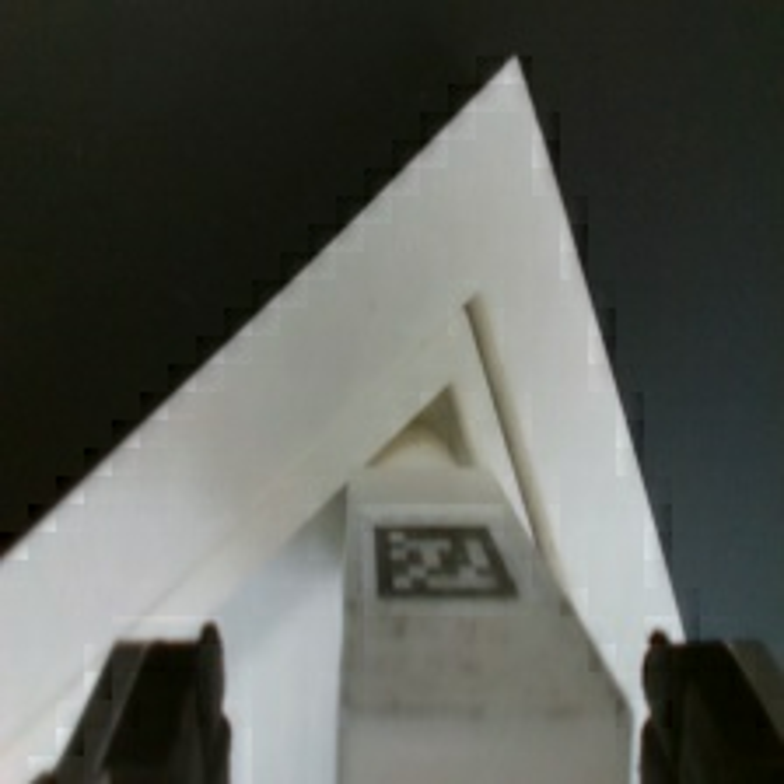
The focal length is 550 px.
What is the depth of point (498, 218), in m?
0.112
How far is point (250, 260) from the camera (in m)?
0.138
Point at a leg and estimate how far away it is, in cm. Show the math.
Position in the image: (439, 579)
Edges: (344, 624), (579, 624)
Span in the image = 579 - 344 = 235 px
Real span ≈ 2.9 cm
Distance = focal length · real span / span in the image = 550 · 2.9 / 235 = 6.8 cm
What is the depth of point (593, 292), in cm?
14.3
